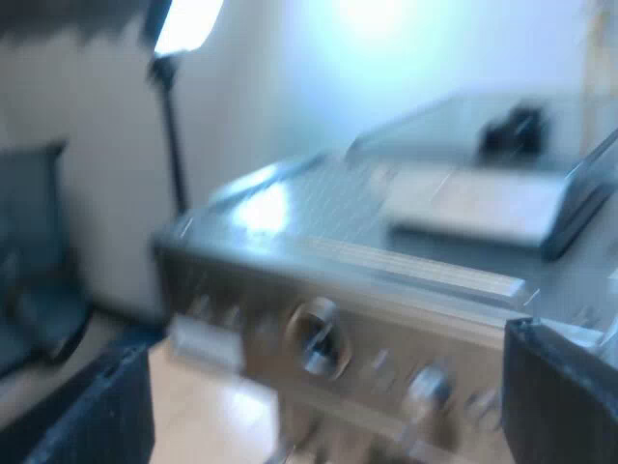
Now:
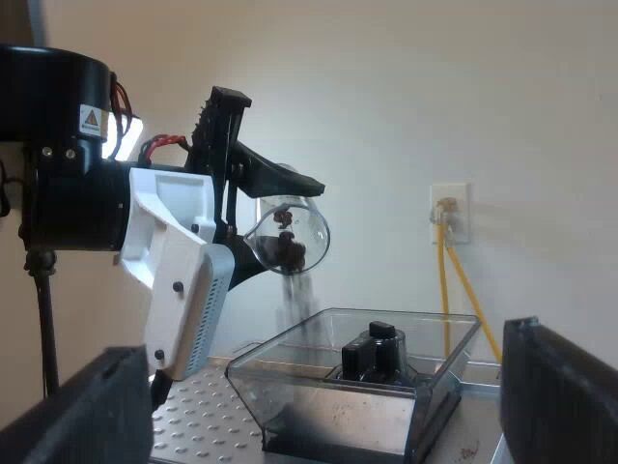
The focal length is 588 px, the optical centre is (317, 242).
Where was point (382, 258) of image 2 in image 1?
[517, 65]
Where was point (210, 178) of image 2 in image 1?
out of view
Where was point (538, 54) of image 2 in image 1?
out of view
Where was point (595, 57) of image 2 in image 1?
out of view
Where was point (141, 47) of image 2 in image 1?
out of view
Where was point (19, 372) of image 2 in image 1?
[155, 190]
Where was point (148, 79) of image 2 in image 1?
out of view
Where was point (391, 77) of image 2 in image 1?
out of view
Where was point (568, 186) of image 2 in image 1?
out of view
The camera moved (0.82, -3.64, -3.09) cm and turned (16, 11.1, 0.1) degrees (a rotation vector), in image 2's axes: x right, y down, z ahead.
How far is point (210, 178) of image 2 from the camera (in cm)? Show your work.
In image 1: out of view, so can't triangulate
Depth by eye ≈ 38.1 cm
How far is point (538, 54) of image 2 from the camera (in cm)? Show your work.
In image 1: out of view, so can't triangulate
Depth by eye ≈ 109.7 cm
